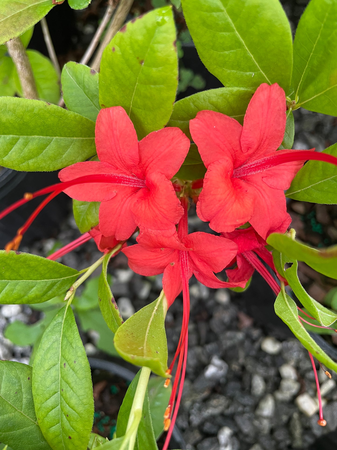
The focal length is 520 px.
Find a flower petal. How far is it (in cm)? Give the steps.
Pixel: (263, 121)
Edges: (254, 158), (274, 83)
Apparent span = √((274 - 254)² + (158 - 83)²) = 78 px
Real span ≈ 2.4 cm
Distance from the camera = focal length · real span / apparent span = 520 · 2.4 / 78 = 16.0 cm
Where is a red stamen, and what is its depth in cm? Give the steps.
Pixel: (321, 419)
Edges: (308, 351), (323, 426)
Apparent span = √((323 - 308)² + (426 - 351)²) = 76 px
Real span ≈ 2.5 cm
Distance from the camera = focal length · real span / apparent span = 520 · 2.5 / 76 = 17.1 cm
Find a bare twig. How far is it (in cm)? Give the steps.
Pixel: (23, 67)
Edges: (13, 39), (33, 98)
Apparent span = √((33 - 13)² + (98 - 39)²) = 62 px
Real span ≈ 2.8 cm
Distance from the camera = focal length · real span / apparent span = 520 · 2.8 / 62 = 23.5 cm
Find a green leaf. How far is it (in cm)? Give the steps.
Pixel: (142, 70)
Edges: (138, 136), (150, 11)
Apparent span = √((150 - 138)² + (136 - 11)²) = 126 px
Real span ≈ 3.8 cm
Distance from the camera = focal length · real span / apparent span = 520 · 3.8 / 126 = 15.7 cm
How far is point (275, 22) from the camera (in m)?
0.159
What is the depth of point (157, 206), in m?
0.160
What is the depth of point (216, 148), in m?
0.161
